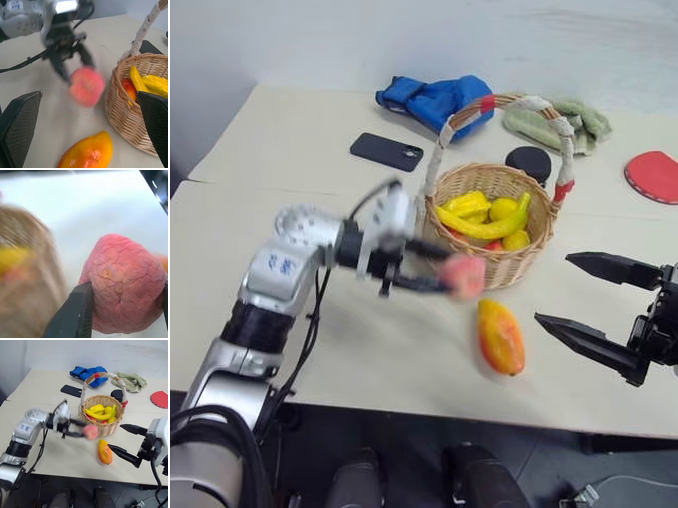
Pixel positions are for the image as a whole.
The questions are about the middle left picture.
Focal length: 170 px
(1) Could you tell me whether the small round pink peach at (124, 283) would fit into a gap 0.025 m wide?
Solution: no
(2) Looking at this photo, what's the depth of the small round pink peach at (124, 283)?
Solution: 0.083 m
